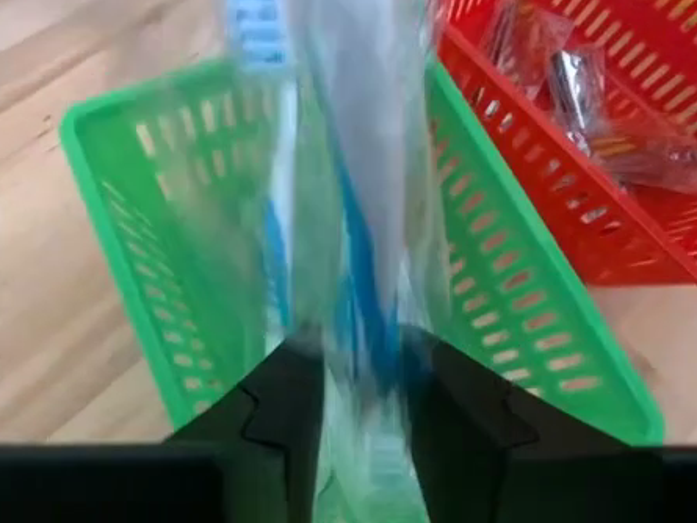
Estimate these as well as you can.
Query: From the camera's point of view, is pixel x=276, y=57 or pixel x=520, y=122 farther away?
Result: Pixel x=520, y=122
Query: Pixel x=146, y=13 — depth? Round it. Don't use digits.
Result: Twenty-two centimetres
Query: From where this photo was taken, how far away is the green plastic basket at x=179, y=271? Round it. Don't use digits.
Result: Seventeen centimetres
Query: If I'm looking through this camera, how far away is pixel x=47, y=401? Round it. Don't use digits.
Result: Sixteen centimetres
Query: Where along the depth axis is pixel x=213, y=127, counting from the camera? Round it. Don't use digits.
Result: Sixteen centimetres
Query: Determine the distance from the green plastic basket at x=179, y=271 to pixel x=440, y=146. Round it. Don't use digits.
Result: Ten centimetres
